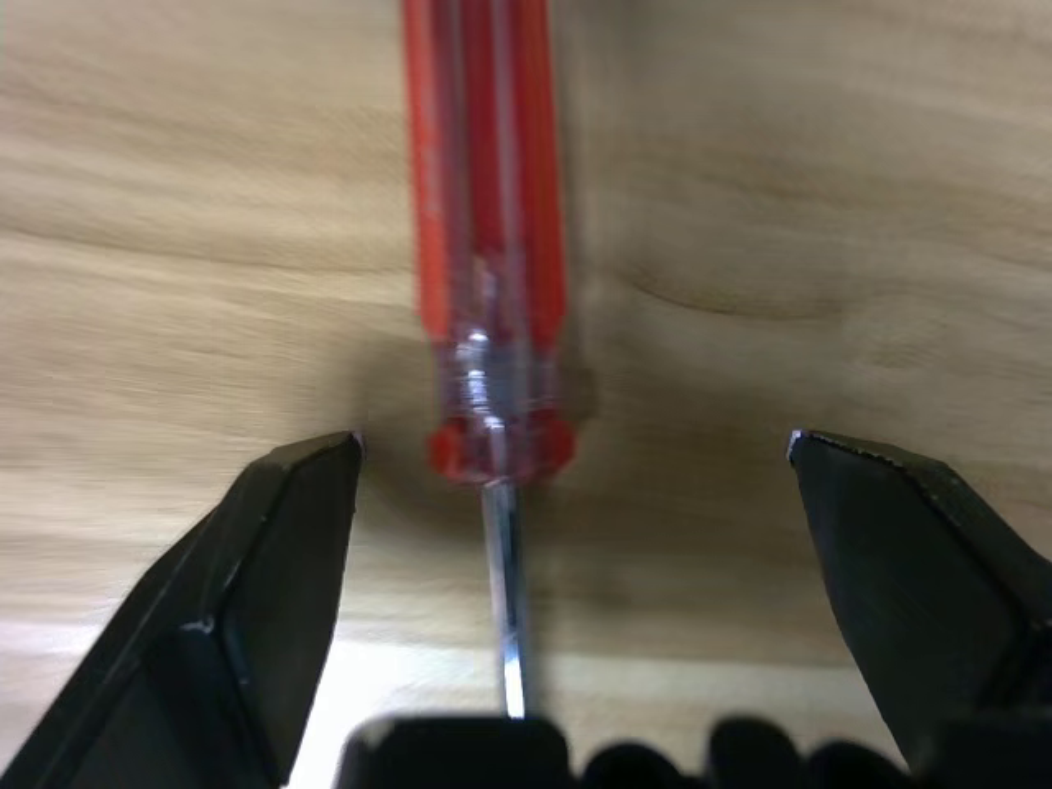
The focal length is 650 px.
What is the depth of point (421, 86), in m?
0.093
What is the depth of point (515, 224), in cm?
9.4
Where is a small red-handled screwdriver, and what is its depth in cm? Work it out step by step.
Location: (480, 53)
Edge pixels: (435, 359), (554, 353)
Size in pixels = sqrt((554 - 435)^2 + (359 - 353)^2) = 119 px
Physical size ≈ 1.8 cm
Depth = focal length * physical size / size in pixels = 650 * 1.8 / 119 = 9.8 cm
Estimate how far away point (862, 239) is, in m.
0.117
